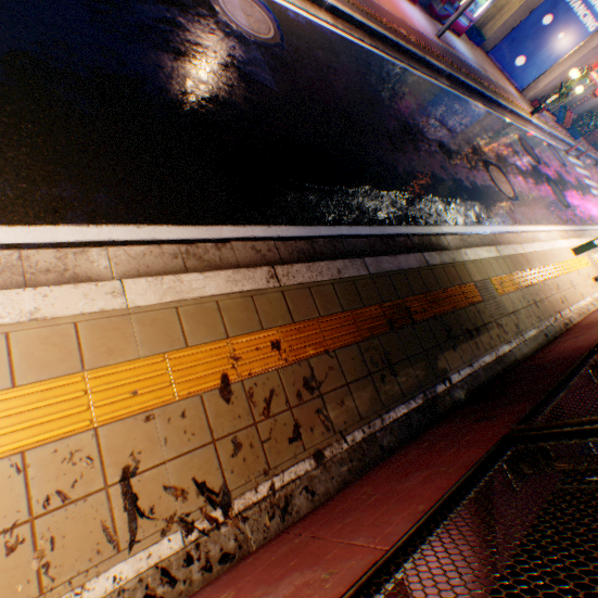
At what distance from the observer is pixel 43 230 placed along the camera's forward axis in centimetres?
247

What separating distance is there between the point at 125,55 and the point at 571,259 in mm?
11282

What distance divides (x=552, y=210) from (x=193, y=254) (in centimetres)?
1339

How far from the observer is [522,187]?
1106cm

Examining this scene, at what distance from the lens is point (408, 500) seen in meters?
2.14

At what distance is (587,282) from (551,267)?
2.25 meters

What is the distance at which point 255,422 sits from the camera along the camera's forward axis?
8.63 ft

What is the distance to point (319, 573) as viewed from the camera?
5.63 feet

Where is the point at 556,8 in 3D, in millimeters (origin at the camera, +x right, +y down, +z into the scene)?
(11237, -12766, 15136)

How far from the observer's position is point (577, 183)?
1758 centimetres

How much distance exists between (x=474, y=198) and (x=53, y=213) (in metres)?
8.31

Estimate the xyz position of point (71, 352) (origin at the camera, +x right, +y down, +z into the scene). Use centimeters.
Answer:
(-141, 33, 210)

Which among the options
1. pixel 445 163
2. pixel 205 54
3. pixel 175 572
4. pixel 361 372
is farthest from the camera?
pixel 445 163

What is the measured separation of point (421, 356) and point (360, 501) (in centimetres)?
214

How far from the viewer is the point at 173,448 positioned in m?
2.24

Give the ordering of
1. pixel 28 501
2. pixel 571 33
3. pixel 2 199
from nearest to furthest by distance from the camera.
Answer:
1. pixel 28 501
2. pixel 2 199
3. pixel 571 33

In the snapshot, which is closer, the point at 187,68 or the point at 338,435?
the point at 338,435

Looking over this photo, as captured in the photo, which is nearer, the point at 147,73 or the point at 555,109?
the point at 147,73

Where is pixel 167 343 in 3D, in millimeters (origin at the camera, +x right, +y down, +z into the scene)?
(-947, 315, 2472)

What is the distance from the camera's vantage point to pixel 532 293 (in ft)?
23.1

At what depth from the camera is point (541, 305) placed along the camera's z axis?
7.04 meters

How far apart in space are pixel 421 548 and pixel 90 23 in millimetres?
5264

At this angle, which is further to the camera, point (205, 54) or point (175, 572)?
point (205, 54)
